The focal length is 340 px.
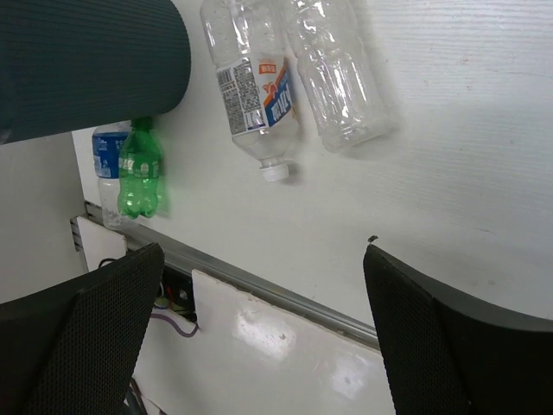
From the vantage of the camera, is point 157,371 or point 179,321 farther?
point 157,371

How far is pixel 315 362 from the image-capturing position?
1.574ft

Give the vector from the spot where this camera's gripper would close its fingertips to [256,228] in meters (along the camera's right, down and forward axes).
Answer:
(-0.022, 0.006, 0.325)

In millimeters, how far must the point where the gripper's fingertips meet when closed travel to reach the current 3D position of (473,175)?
239

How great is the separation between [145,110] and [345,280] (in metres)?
0.341

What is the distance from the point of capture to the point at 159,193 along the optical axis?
560 mm

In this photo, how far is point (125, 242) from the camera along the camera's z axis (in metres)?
0.697

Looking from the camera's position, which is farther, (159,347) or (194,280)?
(159,347)

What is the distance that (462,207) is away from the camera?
31.2 centimetres

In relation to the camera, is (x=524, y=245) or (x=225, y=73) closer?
(x=524, y=245)

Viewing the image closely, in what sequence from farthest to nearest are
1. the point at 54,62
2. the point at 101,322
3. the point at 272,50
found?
1. the point at 272,50
2. the point at 54,62
3. the point at 101,322

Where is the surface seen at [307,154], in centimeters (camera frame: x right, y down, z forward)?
(3.5, -6.7, 39.1)

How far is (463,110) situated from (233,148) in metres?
0.274

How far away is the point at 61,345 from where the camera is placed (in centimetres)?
8.0

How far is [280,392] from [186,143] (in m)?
0.424

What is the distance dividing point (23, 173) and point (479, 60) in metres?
0.828

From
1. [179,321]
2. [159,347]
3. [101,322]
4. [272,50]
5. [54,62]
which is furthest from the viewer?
[159,347]

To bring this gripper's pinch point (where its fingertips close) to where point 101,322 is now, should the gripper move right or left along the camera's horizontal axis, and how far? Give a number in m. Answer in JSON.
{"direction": "left", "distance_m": 0.045}

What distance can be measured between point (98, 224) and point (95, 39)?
20.44 inches

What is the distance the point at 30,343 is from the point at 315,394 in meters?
0.507

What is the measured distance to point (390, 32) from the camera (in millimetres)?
302

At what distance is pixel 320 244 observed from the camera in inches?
16.46

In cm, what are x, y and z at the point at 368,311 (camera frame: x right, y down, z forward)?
(11.1, 11.9, 40.8)

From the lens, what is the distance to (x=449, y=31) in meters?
0.276

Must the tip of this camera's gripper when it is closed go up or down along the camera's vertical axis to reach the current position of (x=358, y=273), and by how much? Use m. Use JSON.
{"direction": "down", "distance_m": 0.055}

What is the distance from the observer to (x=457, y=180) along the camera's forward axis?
0.307 m

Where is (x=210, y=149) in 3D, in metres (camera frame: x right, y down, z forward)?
(-0.094, -0.090, 0.480)
